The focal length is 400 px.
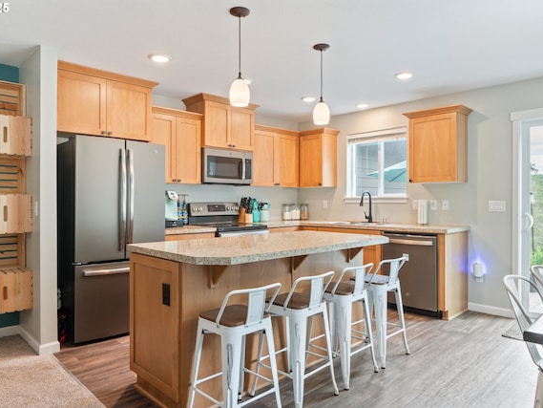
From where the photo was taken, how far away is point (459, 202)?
4569 millimetres

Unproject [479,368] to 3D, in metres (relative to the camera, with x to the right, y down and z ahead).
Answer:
(1.51, 1.19, 2.88)

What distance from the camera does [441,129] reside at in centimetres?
444

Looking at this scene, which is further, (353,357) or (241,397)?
(353,357)

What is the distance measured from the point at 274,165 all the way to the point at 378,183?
1.48m

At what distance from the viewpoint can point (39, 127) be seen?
10.5 feet

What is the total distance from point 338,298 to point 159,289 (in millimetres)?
1123

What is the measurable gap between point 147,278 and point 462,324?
3147 millimetres

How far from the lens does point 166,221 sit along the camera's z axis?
4479 millimetres

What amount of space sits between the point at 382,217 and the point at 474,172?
1.28 meters

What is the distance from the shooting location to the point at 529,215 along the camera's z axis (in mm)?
4120

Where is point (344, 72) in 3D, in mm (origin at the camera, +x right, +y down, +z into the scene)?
(715, -1281, 3868)

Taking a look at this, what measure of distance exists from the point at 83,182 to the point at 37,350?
1.40m

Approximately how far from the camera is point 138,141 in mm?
3858

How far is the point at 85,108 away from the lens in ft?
11.8

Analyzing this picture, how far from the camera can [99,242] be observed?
3.45m

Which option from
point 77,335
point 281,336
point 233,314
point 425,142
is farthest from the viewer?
point 425,142

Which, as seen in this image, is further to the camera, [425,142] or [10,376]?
[425,142]

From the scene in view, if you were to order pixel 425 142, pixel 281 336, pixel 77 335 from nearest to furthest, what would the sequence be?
pixel 281 336
pixel 77 335
pixel 425 142

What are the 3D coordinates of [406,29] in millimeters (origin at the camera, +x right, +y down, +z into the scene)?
(982, -1274, 2902)

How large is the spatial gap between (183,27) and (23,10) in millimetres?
1027

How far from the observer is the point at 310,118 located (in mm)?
6055

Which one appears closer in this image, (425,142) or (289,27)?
(289,27)
